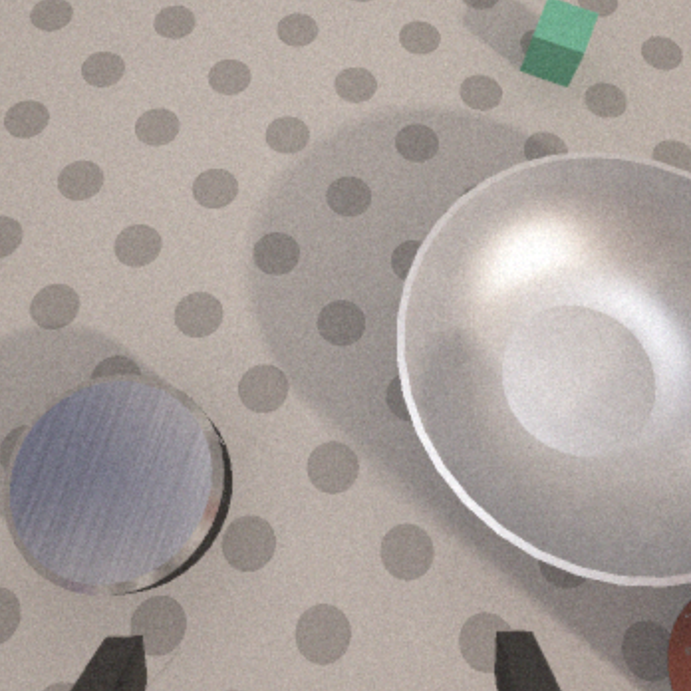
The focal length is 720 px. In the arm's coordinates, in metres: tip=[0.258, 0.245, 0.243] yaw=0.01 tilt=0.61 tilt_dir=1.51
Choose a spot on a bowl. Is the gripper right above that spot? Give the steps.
Bowl: pixel (620, 368)
Where the gripper would land if lowered vertically: (325, 611)
Gap right in the image ≈ 0.136 m
Gap up in the image ≈ 0.102 m
Image right, in the arm's axes = (cos(yaw), sin(yaw)) = (cos(0.01), sin(0.01)) = (1.000, 0.010)
Image up, in the arm's axes = (-sin(yaw), cos(yaw)) = (-0.010, 1.000)
Move = gap right * image right + gap up * image up = 0.136 * (1.000, 0.010) + 0.102 * (-0.010, 1.000) = (0.135, 0.103) m
Goal = tip + move = (0.258, 0.245) + (0.135, 0.103) = (0.393, 0.348) m
Distance to move = sqrt(0.135^2 + 0.103^2) = 0.170 m
Lined up (within 0.02 m)? 0.170 >= 0.02, so no
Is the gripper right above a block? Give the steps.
Block: pixel (558, 42)
Where the gripper would land if lowered vertically: (325, 611)
Gap right in the image ≈ 0.119 m
Gap up in the image ≈ 0.266 m
Image right, in the arm's axes = (cos(yaw), sin(yaw)) = (cos(0.01), sin(0.01)) = (1.000, 0.010)
Image up, in the arm's axes = (-sin(yaw), cos(yaw)) = (-0.010, 1.000)
Move = gap right * image right + gap up * image up = 0.119 * (1.000, 0.010) + 0.266 * (-0.010, 1.000) = (0.116, 0.267) m
Goal = tip + move = (0.258, 0.245) + (0.116, 0.267) = (0.374, 0.512) m
Distance to move = sqrt(0.116^2 + 0.267^2) = 0.291 m
Lined up (within 0.02 m)? 0.291 >= 0.02, so no
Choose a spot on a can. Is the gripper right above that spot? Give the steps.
Can: pixel (118, 487)
Where the gripper would land if lowered vertically: (325, 611)
Gap right in the image ≈ -0.080 m
Gap up in the image ≈ 0.048 m
Image right, in the arm's axes = (cos(yaw), sin(yaw)) = (cos(0.01), sin(0.01)) = (1.000, 0.010)
Image up, in the arm's axes = (-sin(yaw), cos(yaw)) = (-0.010, 1.000)
Move = gap right * image right + gap up * image up = -0.080 * (1.000, 0.010) + 0.048 * (-0.010, 1.000) = (-0.080, 0.047) m
Goal = tip + move = (0.258, 0.245) + (-0.080, 0.047) = (0.178, 0.292) m
Distance to move = sqrt((-0.080)^2 + 0.047^2) = 0.093 m
Lined up (within 0.02 m)? 0.093 >= 0.02, so no
